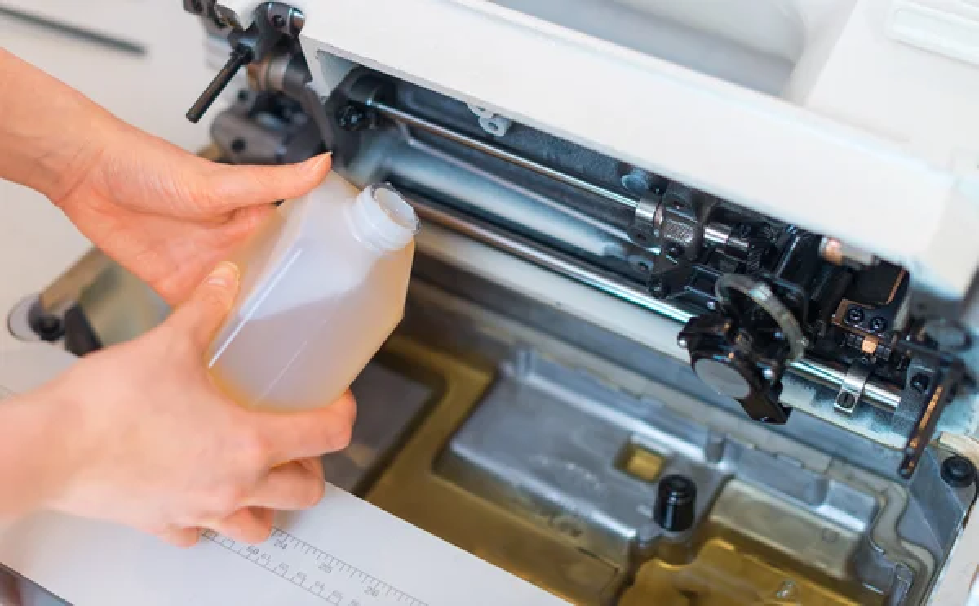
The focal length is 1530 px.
required jaw opening for the metal rod at column 629, row 291: 0.7cm
the plastic bottle at column 315, row 296 real width: 7.6cm
straight-line distance the black metal component at column 925, row 405 to the plastic bottle at column 315, row 296: 27.0cm
the plastic bottle at column 315, row 296 depth: 68.5cm
